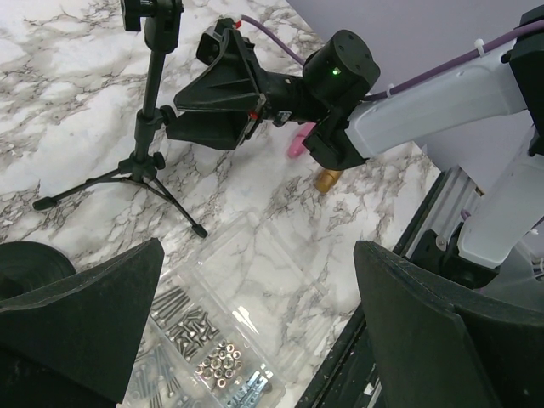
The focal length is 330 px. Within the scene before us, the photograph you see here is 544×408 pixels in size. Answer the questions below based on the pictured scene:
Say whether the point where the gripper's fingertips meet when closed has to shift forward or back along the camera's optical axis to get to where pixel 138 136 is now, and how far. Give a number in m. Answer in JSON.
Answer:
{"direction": "forward", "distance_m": 0.176}

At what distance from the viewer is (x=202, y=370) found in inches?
15.45

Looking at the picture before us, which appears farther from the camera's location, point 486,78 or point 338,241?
point 338,241

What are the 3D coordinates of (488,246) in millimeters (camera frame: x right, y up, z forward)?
(275, -50, 423)

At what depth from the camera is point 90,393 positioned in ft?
0.295

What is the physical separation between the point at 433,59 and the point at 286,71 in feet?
0.932

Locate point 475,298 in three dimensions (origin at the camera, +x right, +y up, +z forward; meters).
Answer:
(0.051, -0.023, 0.083)

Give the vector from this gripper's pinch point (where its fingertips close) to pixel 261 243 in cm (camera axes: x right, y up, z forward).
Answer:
(-1.2, -3.3, 33.5)

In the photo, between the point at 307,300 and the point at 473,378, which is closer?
the point at 473,378

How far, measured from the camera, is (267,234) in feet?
1.618

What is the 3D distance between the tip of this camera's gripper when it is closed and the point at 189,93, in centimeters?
22.1

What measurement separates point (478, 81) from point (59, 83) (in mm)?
493

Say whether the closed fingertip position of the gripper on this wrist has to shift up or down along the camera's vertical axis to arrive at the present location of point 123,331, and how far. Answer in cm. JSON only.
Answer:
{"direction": "down", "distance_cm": 2.3}

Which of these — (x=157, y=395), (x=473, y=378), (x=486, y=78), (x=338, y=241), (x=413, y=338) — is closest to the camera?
(x=473, y=378)

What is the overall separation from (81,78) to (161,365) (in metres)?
0.392

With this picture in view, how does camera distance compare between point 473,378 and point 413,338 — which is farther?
point 413,338

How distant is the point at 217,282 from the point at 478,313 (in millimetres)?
395

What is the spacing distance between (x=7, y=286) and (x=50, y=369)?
0.300 meters

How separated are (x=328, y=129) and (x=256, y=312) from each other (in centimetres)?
25.6

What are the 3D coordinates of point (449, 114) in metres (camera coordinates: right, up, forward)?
(0.173, 0.093, 0.327)

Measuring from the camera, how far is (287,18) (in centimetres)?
68.1

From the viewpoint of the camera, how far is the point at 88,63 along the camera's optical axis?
0.466 m

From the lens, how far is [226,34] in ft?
1.162

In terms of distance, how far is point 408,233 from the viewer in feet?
2.028

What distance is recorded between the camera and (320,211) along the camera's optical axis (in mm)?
549

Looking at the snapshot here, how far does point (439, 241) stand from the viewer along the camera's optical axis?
2.056ft

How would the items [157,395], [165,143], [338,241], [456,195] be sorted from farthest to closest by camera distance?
[456,195] > [338,241] > [165,143] > [157,395]
